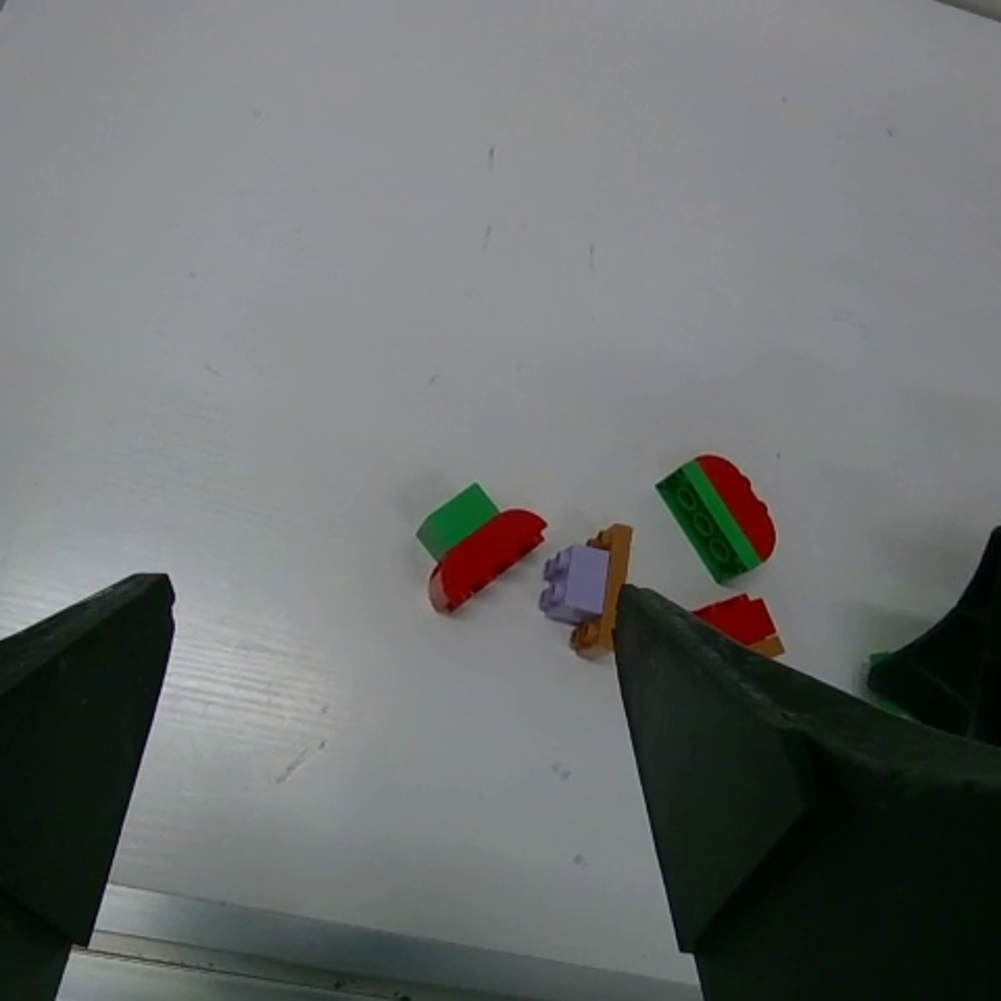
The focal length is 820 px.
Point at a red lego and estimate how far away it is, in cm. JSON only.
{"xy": [511, 532], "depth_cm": 39.2}
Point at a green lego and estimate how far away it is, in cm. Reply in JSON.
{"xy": [459, 516], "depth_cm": 39.1}
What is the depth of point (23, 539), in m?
0.382
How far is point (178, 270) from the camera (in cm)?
43.7
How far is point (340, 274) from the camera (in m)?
0.453
